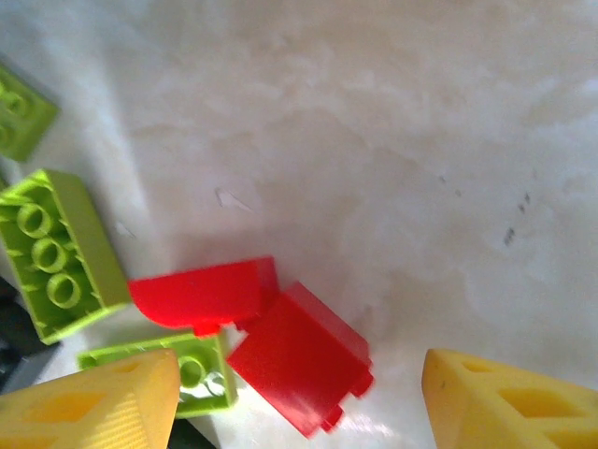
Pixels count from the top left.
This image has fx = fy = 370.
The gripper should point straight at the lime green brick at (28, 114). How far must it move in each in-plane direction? 12.3 centimetres to the left, 4.7 centimetres up
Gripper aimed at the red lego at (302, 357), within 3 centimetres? yes
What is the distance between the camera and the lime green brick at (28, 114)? about 16.5 centimetres
